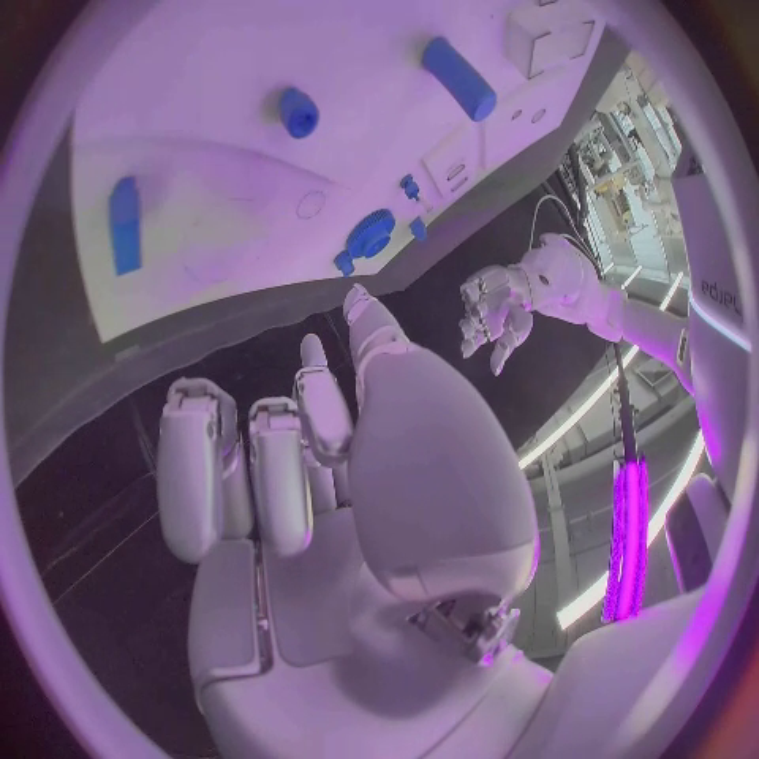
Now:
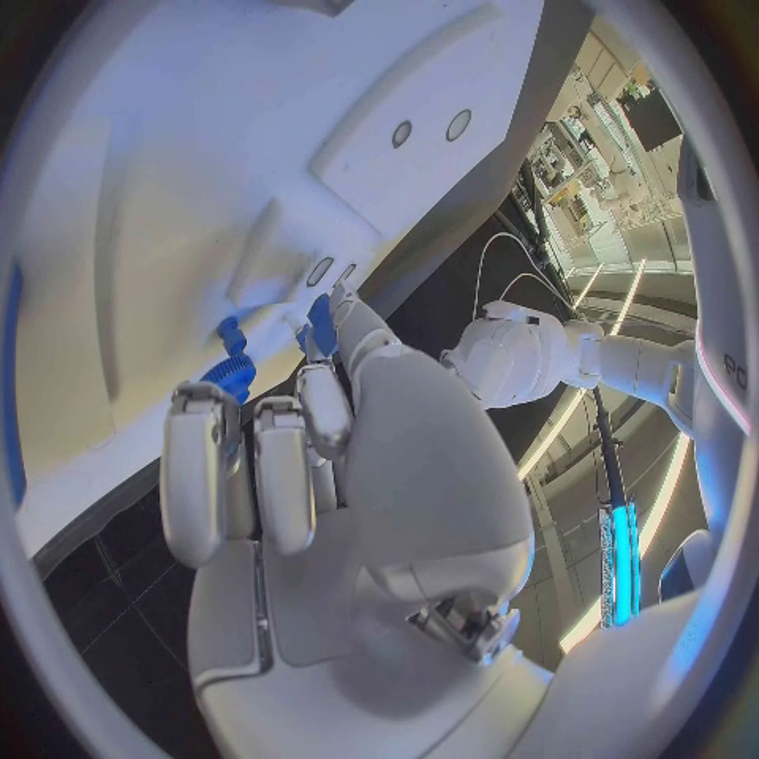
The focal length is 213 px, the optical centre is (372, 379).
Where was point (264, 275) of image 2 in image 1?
[441, 161]
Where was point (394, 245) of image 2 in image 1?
[479, 182]
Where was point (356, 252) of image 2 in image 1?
[468, 174]
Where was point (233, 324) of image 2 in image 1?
[411, 183]
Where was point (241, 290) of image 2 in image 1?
[431, 161]
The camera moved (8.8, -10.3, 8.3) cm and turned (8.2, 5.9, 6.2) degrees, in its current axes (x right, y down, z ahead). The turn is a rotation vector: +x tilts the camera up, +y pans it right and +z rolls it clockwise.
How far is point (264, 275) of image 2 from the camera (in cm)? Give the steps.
Match in image 1: (441, 161)
Lens distortion: too large to triangulate
Depth: about 10.1 cm
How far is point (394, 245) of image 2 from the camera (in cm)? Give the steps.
Match in image 1: (479, 182)
Lens distortion: too large to triangulate
Depth: about 21.7 cm
